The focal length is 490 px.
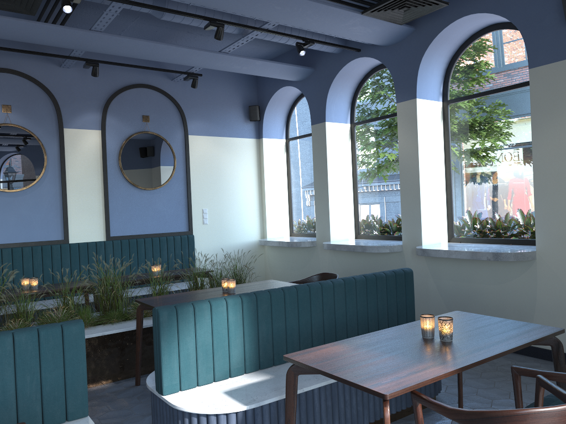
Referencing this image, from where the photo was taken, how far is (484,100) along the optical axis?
543 cm

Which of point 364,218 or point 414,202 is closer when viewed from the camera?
point 414,202

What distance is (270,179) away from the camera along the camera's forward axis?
827 centimetres

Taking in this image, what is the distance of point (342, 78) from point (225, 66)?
1600 millimetres

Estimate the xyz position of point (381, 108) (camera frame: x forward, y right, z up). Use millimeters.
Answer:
(6674, 1343, 1411)

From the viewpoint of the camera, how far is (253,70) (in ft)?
21.8

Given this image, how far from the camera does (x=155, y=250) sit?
7104 millimetres

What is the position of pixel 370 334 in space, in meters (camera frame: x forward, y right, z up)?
(2.78, 0.50, -0.70)

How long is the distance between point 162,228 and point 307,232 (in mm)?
2356

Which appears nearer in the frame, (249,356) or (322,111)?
(249,356)

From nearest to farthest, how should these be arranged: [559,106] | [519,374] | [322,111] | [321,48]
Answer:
[519,374] → [559,106] → [321,48] → [322,111]

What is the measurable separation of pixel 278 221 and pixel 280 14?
163 inches

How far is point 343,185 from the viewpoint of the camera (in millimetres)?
7049

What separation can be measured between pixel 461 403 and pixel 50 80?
6066mm

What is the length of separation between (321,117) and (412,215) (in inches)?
82.1

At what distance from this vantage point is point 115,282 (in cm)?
496

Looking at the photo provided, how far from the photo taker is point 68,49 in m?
6.55

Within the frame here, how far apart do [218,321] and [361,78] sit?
4.90 meters

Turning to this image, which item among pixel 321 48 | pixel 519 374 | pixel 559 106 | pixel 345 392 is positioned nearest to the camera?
pixel 519 374

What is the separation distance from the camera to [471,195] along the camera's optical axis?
562 centimetres

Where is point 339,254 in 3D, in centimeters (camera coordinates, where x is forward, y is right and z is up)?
(674, 78, -58)

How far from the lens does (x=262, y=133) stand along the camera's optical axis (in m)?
8.19
